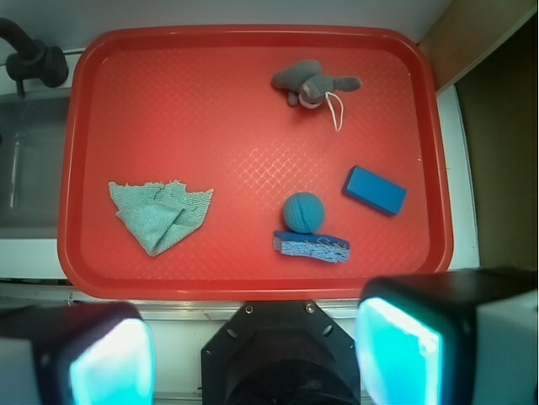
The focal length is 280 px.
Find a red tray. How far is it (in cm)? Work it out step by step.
Pixel: (83, 126)
Edge pixels: (63, 163), (444, 163)
Size in the image = 444 - 63 = 381 px
Actual size: about 41.8 cm
Depth = focal length * actual size / size in the image = 280 * 41.8 / 381 = 30.7 cm
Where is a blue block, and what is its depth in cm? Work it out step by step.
Pixel: (375, 189)
Edge pixels: (348, 178), (403, 204)
Size in the image = sqrt((403 - 348)^2 + (204 - 178)^2) = 61 px
Actual size: about 6.5 cm
Depth = focal length * actual size / size in the image = 280 * 6.5 / 61 = 29.8 cm
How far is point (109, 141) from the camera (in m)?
0.31
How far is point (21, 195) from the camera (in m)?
0.30
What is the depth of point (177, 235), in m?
0.29
